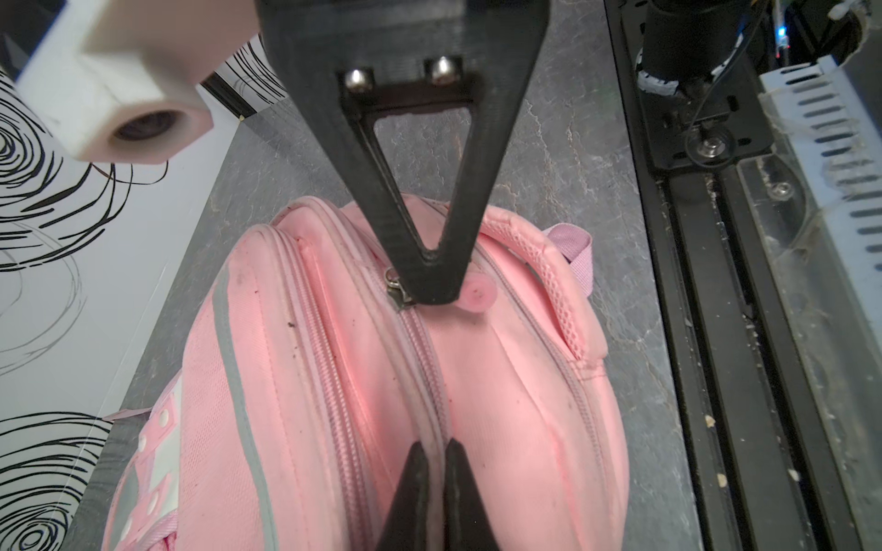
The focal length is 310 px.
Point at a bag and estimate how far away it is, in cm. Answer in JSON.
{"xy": [319, 377], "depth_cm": 10.8}
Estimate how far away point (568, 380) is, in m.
0.12
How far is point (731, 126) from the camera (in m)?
0.23
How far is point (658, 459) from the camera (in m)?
0.19
